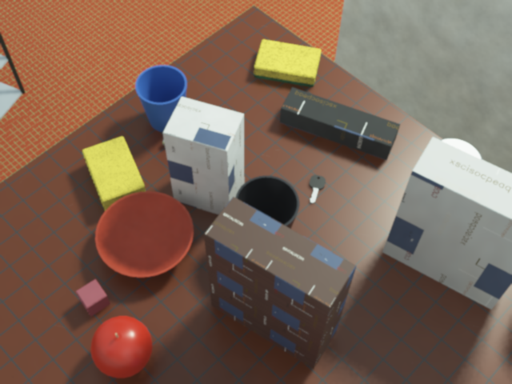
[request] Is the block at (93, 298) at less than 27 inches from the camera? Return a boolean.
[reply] False
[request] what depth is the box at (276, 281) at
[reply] Roughly 29.1 inches.
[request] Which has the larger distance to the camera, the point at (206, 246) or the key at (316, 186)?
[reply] The key at (316, 186).
